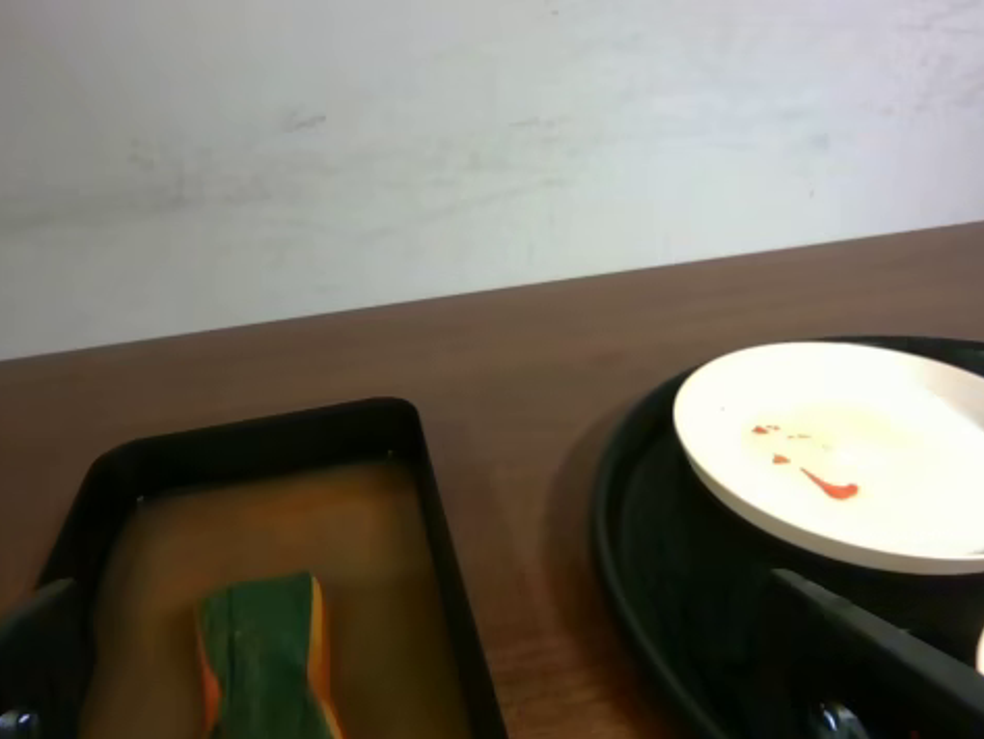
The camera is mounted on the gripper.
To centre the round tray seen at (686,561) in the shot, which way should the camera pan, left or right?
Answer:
right
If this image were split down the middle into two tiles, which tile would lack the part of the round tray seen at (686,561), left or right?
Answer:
left
